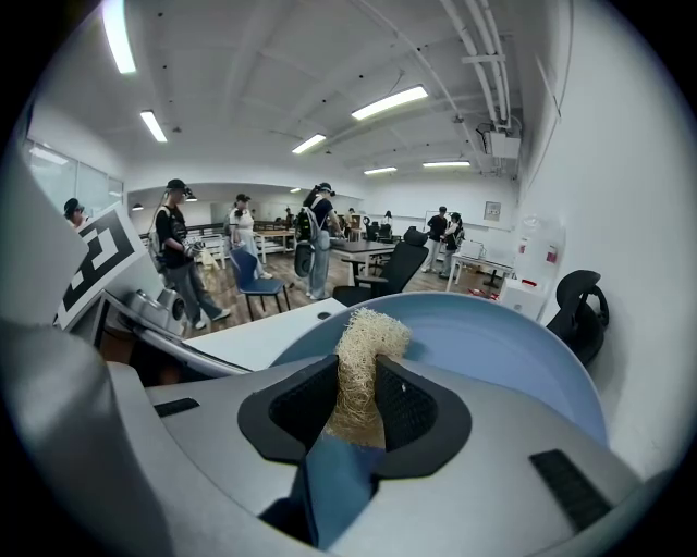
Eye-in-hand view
For the log: distance between the sponge at column 358, row 366 and pixel column 481, row 221? (Unit: feet) Leave out the unit.
18.9
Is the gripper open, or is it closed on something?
The gripper is closed on something it is holding between its jaws.
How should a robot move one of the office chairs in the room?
Hold its backrest and push gently, avoiding people
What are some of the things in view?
People, chairs, tables, ceiling lights, a tan fibrous scrubber, a blue round dish
Are the camera and the sponge at column 358, row 366 less than 0.62 ft apart?
Yes
